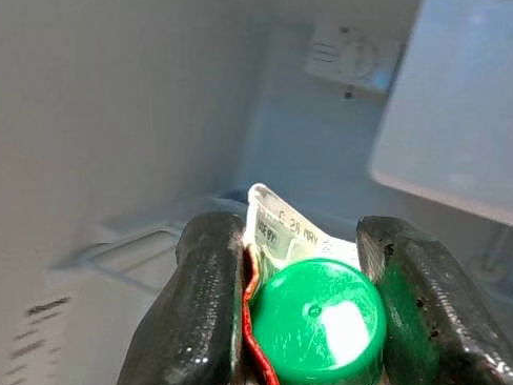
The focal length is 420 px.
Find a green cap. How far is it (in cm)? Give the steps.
Location: (320, 337)
Opposite edges: (270, 364), (383, 307)
Apparent span = √((383 − 270)² + (364 − 307)²) = 127 px
Physical span ≈ 2.3 cm
Depth = focal length × physical span / apparent span = 420 × 2.3 / 127 = 7.6 cm
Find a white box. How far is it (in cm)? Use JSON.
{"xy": [503, 102], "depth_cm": 17.2}
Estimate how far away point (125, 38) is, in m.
0.24
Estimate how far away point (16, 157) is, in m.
0.20
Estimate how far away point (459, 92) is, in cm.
17.6
